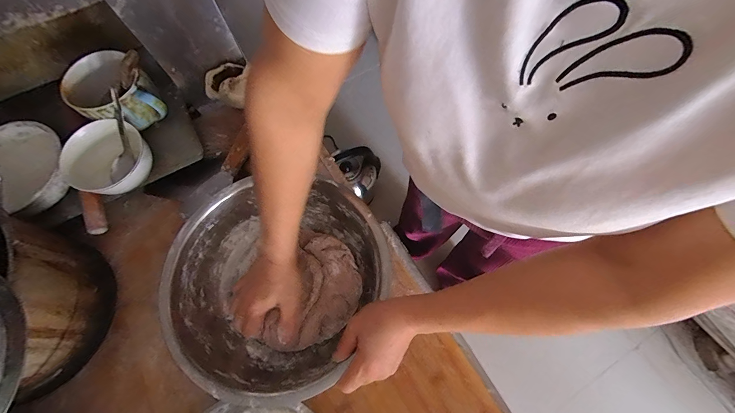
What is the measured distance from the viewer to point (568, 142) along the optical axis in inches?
7.81

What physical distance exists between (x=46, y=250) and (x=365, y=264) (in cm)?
40.8

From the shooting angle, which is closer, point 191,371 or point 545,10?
point 545,10

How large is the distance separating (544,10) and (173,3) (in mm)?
555

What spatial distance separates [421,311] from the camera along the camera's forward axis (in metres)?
0.356

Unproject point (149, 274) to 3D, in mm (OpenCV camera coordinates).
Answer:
(-358, 113, 533)

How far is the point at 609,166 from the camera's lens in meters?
0.187

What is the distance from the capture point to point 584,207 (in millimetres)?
212

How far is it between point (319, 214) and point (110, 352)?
1.188 ft

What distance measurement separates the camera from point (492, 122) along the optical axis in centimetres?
22.4

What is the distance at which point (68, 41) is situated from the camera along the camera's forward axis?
568 millimetres

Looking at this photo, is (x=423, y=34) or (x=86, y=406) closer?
(x=423, y=34)

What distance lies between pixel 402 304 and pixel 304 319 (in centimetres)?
15.4

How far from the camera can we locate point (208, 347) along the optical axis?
438 millimetres

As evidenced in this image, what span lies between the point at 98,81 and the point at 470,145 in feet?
2.036

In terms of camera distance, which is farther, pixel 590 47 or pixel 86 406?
pixel 86 406

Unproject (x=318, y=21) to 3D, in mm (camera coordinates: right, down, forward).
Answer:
(-35, -132, 231)

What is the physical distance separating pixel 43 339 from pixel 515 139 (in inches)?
21.52

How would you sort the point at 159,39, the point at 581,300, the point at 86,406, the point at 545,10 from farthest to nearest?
the point at 159,39 → the point at 86,406 → the point at 581,300 → the point at 545,10

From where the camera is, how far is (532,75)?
0.190m

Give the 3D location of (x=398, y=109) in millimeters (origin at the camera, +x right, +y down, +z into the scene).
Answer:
(25, -77, 257)

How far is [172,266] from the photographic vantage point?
0.438m

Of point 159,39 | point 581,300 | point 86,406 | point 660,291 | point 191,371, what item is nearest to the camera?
point 660,291
